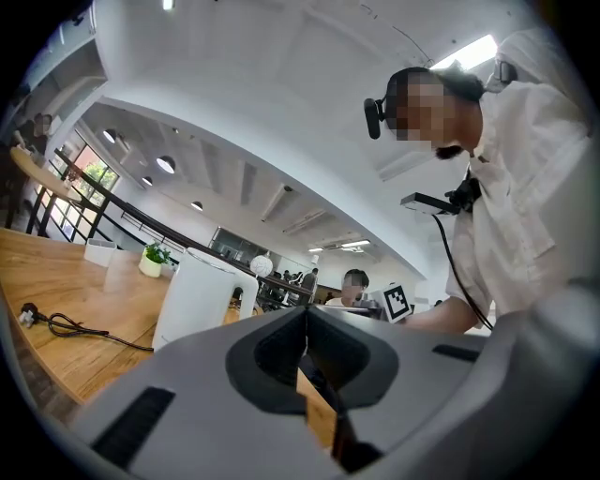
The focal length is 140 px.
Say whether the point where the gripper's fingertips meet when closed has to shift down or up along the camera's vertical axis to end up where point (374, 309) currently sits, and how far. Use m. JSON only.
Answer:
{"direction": "down", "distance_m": 0.072}

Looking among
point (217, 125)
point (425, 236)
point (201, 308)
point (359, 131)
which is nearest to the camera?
point (201, 308)

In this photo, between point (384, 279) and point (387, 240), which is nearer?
point (387, 240)

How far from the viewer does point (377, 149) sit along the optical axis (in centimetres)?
216.4

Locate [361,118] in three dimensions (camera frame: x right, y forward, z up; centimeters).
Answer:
(97.7, 180.4, 198.9)

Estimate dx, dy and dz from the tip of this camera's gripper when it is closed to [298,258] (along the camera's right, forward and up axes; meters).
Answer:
(-0.171, 6.902, -0.892)

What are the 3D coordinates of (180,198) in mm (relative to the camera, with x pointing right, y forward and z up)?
(-5667, 5287, 1926)

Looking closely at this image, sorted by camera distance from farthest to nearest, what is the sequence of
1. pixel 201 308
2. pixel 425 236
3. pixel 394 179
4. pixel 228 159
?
pixel 228 159
pixel 425 236
pixel 394 179
pixel 201 308

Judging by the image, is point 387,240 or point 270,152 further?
point 387,240

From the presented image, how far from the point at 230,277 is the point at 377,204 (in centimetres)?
273.2

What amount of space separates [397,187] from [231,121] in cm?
318.6

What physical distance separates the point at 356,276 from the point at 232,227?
6.311 meters

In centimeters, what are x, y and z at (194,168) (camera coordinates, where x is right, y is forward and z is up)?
(-432.7, 455.3, 287.7)

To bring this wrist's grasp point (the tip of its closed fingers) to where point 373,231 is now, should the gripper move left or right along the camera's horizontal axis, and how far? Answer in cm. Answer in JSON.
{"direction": "right", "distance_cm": 117.6}

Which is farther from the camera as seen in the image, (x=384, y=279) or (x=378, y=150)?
(x=384, y=279)

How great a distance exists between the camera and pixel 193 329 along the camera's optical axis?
0.696 feet

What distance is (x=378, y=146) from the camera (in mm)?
2109

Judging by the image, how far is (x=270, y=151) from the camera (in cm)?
158.1

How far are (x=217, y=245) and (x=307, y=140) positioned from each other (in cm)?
599.3

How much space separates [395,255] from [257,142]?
10.026 feet

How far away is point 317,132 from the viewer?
201.4cm

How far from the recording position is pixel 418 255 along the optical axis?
2.956 meters

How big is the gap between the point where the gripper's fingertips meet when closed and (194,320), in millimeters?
266

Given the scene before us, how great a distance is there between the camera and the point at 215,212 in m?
5.880

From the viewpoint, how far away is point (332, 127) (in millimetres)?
2117

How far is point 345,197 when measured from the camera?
2.030 metres

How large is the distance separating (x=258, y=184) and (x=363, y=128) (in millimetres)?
3802
